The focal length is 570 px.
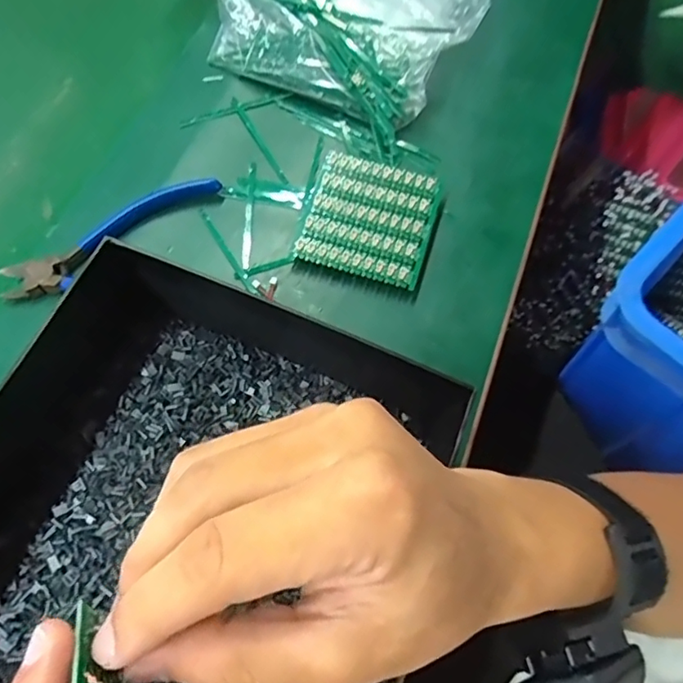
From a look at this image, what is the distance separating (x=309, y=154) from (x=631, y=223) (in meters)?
0.47

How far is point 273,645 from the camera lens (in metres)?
0.14

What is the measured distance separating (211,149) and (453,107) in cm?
18.6

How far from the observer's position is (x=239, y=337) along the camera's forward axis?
300mm

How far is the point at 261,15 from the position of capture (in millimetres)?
422

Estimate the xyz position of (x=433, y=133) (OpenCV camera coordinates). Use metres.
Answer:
(0.068, -0.153, 0.419)

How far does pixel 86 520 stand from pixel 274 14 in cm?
36.7

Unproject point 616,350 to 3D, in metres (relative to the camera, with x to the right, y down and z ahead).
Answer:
(0.216, 0.007, 0.446)

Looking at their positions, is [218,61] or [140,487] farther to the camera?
[218,61]

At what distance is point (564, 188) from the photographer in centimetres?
78.7

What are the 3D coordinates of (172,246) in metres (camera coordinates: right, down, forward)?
(-0.110, -0.062, 0.370)

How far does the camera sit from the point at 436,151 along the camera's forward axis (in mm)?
412

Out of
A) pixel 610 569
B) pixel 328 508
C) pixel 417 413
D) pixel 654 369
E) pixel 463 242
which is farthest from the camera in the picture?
pixel 654 369

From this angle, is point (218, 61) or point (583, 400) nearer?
point (218, 61)

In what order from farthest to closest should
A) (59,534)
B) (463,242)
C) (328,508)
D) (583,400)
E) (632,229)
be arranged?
(632,229) → (583,400) → (463,242) → (59,534) → (328,508)

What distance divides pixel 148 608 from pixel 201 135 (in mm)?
355

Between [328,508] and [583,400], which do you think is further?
[583,400]

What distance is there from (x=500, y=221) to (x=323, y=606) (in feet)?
0.99

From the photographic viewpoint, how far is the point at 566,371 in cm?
53.2

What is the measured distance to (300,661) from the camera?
0.471 feet

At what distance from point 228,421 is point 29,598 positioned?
11.2cm

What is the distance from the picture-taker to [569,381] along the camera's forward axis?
53.7 centimetres

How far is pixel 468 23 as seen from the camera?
1.449 ft
